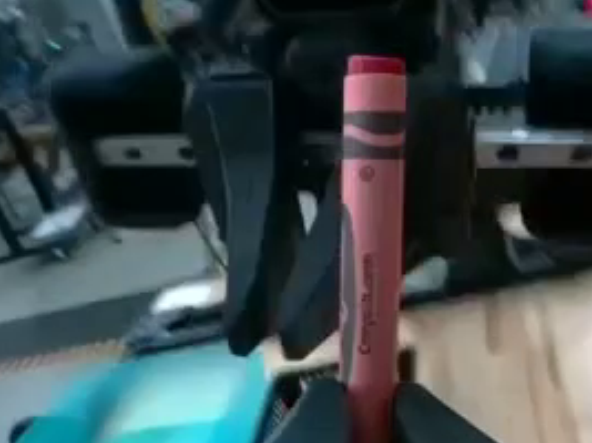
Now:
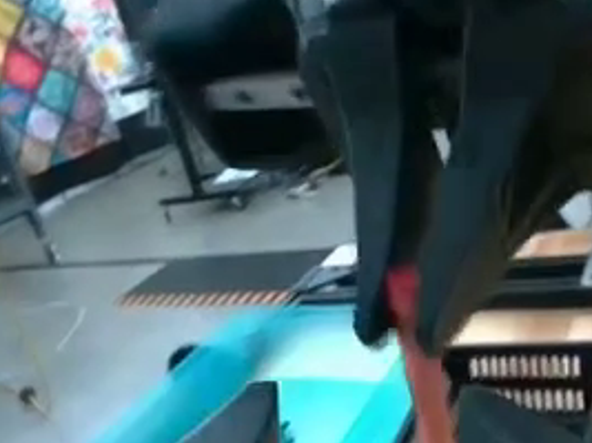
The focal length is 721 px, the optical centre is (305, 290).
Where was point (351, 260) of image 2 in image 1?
[184, 301]
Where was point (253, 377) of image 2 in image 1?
[102, 437]
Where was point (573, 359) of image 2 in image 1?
hidden
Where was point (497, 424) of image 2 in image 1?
on the gripper
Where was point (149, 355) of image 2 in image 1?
out of view
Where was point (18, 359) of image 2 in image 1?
out of view
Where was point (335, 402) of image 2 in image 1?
out of view
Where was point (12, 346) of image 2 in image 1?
out of view
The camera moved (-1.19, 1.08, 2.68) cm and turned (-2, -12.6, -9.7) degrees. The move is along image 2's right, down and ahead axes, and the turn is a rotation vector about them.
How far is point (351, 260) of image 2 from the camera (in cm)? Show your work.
In image 1: (184, 301)
Lens distortion: small
With the camera's turn undone = (184, 301) rotated by (2, 12.6, 9.7) degrees = (345, 269)
Parallax in y = 269 - 260 = 9 px, too small to triangulate
Depth by eye ~ 84.0 cm
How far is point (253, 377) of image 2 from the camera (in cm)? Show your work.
In image 1: (102, 437)
Lens distortion: small
With the camera's turn undone = (102, 437) rotated by (2, 12.6, 9.7) degrees = (247, 384)
Parallax in y = 384 - 377 = 7 px, too small to triangulate
Depth by eye ~ 64.4 cm
